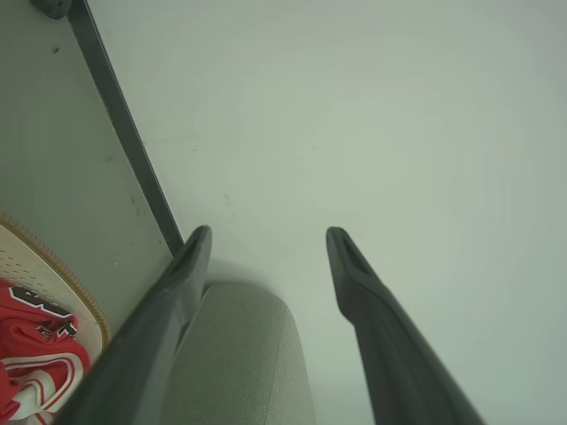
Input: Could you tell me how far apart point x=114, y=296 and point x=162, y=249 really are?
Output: 18.7 cm
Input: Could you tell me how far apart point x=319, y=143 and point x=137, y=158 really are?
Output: 41.0 cm
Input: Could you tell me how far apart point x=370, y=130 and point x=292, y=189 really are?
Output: 19.5 cm
